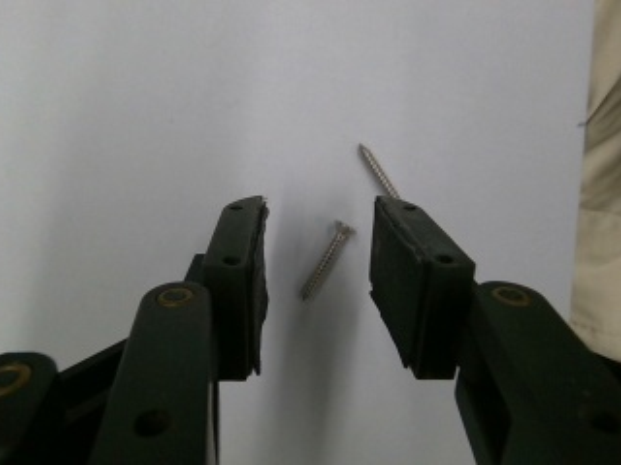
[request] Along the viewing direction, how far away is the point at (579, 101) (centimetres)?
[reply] About 13.8 cm.
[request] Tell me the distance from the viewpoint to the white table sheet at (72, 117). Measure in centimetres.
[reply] About 11.8 cm from the camera.
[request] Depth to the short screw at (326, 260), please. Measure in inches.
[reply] 4.8 in or so.
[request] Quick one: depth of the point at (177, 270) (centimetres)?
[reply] That's 11.7 cm.
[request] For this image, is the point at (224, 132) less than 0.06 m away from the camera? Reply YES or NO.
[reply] NO
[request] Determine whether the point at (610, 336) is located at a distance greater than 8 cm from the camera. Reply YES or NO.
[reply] YES
